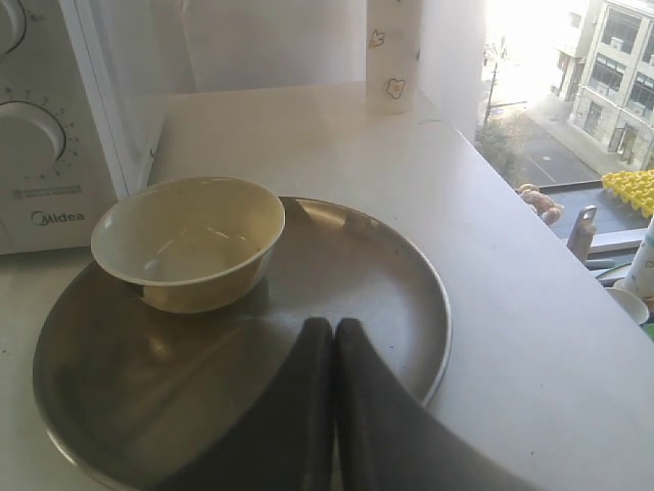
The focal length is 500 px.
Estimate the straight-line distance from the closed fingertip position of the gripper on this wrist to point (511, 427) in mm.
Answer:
206

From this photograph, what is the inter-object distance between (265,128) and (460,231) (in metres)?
0.29

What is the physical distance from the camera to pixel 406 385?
0.977ft

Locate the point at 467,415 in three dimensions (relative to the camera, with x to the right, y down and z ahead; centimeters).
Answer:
(8.0, 10.7, 28.5)

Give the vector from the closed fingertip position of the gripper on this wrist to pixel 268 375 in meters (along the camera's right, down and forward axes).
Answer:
(-0.034, 0.060, 0.188)

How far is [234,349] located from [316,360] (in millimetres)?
243

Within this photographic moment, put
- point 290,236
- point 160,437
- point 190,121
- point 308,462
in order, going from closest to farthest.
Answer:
point 308,462 → point 160,437 → point 290,236 → point 190,121

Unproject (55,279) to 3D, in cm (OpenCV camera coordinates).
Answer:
(-20.5, 4.1, 38.5)

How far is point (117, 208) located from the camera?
0.37 meters

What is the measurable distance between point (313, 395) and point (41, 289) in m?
0.36

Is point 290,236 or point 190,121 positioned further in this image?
point 190,121

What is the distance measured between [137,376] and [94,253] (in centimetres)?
8.5

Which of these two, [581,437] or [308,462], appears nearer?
[308,462]

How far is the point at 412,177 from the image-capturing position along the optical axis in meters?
0.52

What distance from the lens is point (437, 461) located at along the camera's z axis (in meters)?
0.07

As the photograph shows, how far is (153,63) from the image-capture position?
0.56 metres

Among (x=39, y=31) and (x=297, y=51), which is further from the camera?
(x=297, y=51)

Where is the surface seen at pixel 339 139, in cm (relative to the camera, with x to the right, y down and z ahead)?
(1.7, -10.1, 59.2)

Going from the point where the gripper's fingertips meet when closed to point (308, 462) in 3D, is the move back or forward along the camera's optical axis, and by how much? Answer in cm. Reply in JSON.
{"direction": "back", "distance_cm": 5.6}

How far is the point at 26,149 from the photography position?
33.5 cm

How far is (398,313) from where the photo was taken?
1.142ft

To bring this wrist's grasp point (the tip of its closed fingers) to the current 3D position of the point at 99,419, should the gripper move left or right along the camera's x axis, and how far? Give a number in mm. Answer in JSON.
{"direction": "left", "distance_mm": 124}

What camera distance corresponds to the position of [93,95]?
1.121 feet

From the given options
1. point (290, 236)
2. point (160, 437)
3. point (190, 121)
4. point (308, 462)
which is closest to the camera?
point (308, 462)

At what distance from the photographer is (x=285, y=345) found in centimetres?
32.8

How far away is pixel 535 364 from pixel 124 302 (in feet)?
0.91

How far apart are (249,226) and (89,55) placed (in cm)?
16.1
